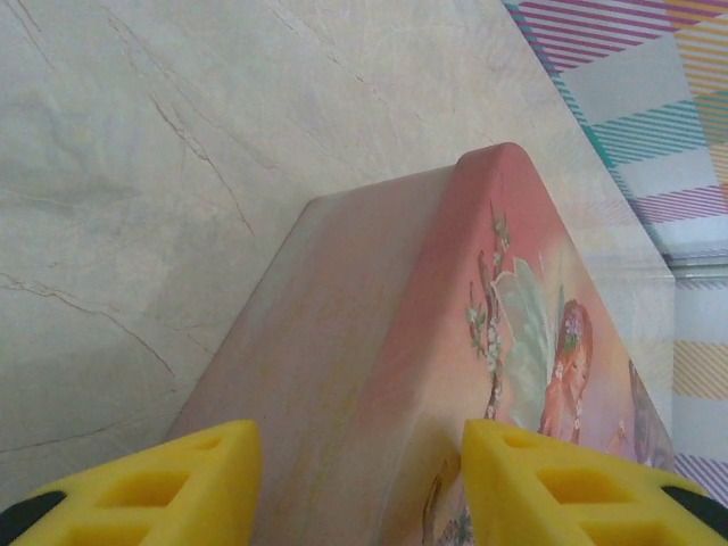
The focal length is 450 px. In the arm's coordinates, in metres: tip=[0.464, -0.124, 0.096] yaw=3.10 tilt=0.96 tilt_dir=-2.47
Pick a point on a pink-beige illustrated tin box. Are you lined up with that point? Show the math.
Pink-beige illustrated tin box: at (375, 320)
Where the gripper would land if it went straight down: (361, 443)
Error right in the picture ≈ 0.015 m
Error up in the picture ≈ 0.026 m
Picture right, in the arm's axes = (cos(yaw), sin(yaw)) = (cos(3.10), sin(3.10)) = (-0.999, 0.042)
Picture up, in the arm's axes = (-sin(yaw), cos(yaw)) = (-0.042, -0.999)
Move = error right × picture right + error up × picture up = 0.015 × (-0.999, 0.042) + 0.026 × (-0.042, -0.999) = (-0.016, -0.025) m
Target = tip + move = (0.464, -0.124) + (-0.016, -0.025) = (0.448, -0.149) m
Distance to move = √((-0.016)² + (-0.025)²) = 0.030 m
Lined up (within 0.02 m)? 0.030 ≥ 0.02, so no
